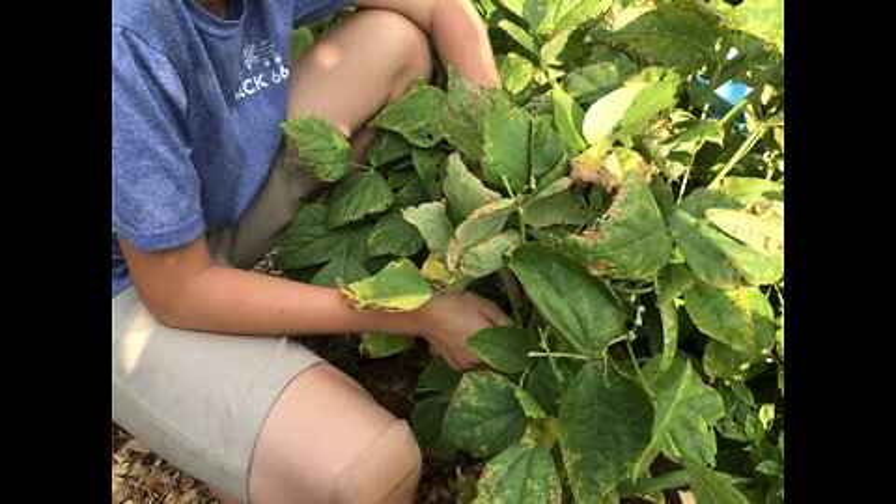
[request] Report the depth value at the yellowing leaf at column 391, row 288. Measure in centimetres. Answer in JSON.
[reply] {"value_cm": 144.8}
